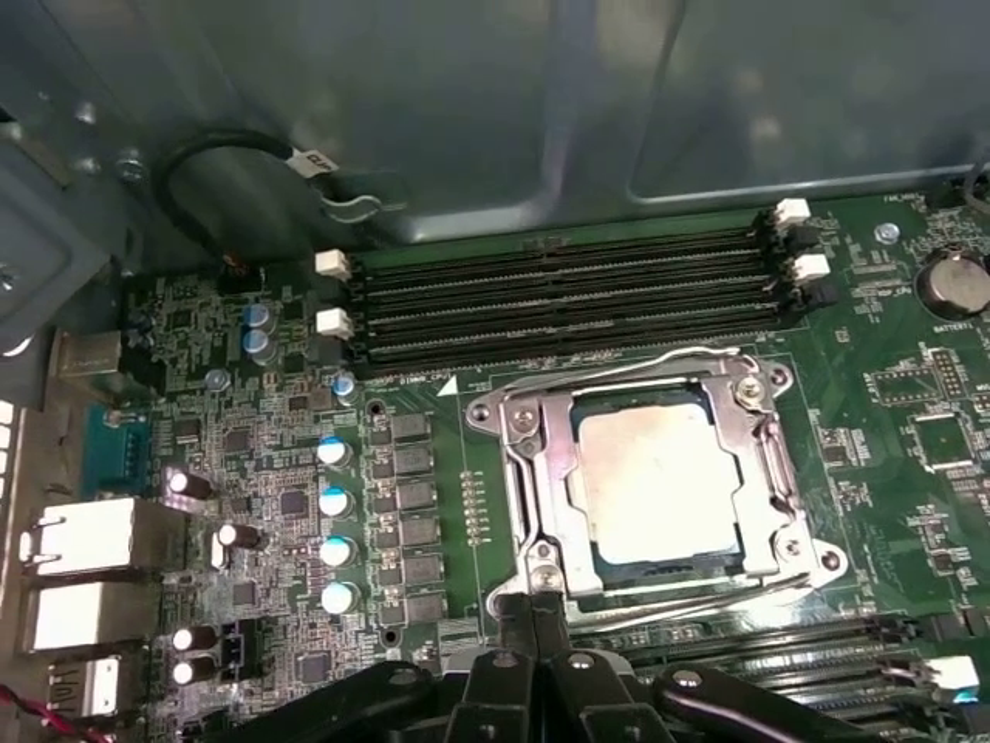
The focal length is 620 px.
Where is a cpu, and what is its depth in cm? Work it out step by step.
Location: (665, 482)
Edges: (570, 494), (738, 472)
Apparent span = sqrt((738 - 570)^2 + (494 - 472)^2) = 169 px
Physical span ≈ 4.9 cm
Depth = focal length * physical span / apparent span = 620 * 4.9 / 169 = 18.0 cm
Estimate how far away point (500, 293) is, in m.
0.202
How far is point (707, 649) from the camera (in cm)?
16.7
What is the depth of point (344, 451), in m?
0.180
